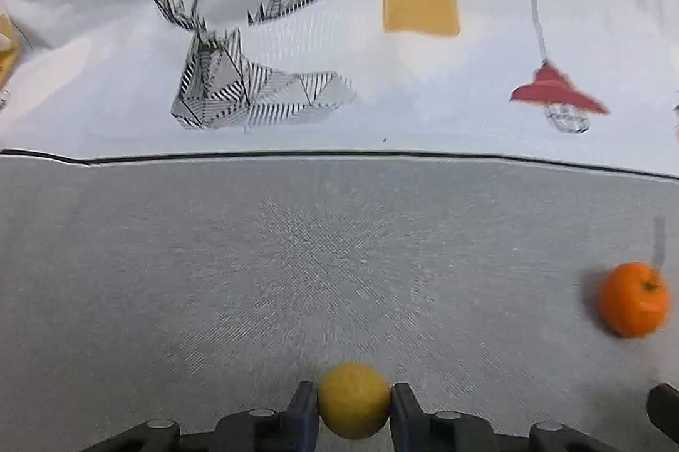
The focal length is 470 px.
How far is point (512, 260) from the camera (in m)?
0.235
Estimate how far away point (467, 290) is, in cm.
22.7
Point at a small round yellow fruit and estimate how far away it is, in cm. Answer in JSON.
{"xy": [354, 409], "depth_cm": 13.0}
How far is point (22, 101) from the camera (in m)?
0.288
